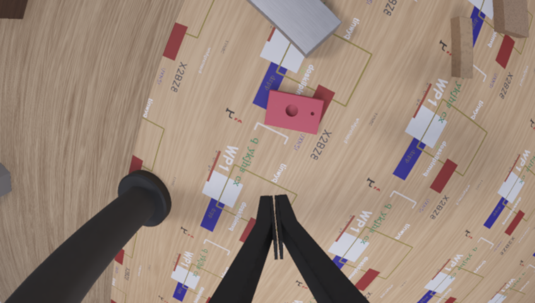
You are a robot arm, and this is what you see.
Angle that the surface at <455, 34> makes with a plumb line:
0°
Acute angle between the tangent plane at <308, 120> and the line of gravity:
90°
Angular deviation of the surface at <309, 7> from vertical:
90°
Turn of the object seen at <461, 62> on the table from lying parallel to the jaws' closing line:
89°
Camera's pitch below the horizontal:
71°
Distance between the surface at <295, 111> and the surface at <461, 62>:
21 cm
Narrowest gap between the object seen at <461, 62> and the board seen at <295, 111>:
17 cm
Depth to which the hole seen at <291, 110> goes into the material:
1 cm
